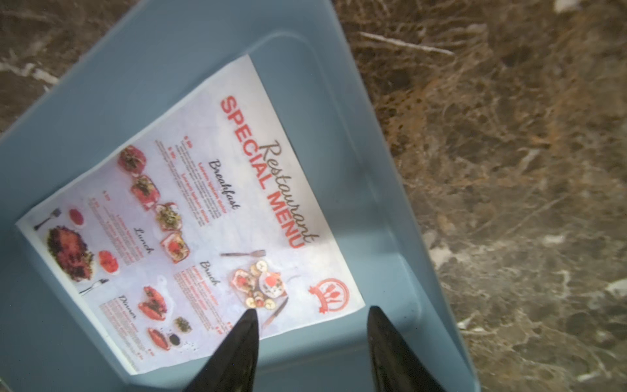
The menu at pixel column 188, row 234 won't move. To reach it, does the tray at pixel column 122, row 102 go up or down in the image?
Down.
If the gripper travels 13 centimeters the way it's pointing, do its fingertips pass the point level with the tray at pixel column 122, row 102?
Yes.
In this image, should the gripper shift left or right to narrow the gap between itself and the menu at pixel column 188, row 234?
Left.
